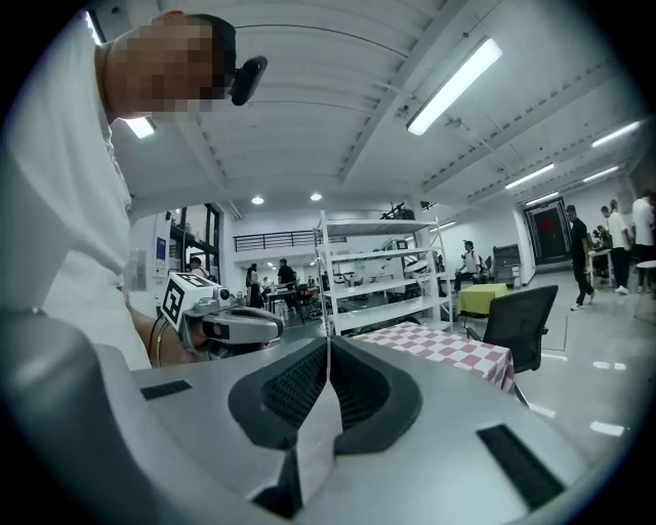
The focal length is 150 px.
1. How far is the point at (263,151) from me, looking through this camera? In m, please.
1.69 m.
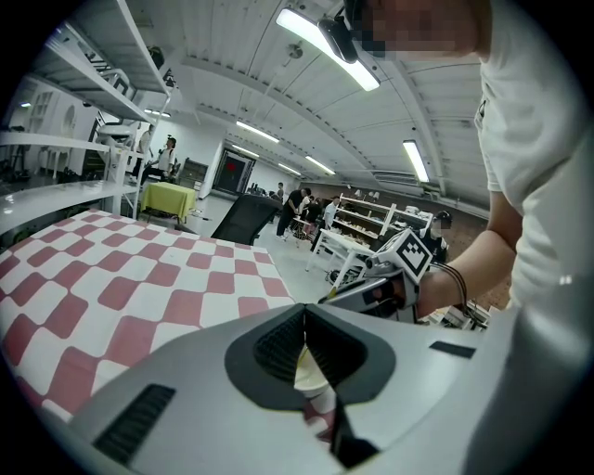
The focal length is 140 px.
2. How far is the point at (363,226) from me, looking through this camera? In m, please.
4.13 m.
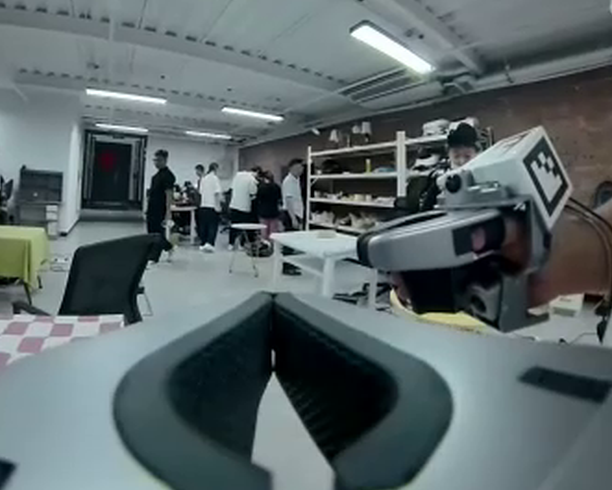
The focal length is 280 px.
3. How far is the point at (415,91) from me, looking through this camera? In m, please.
3.48 m.
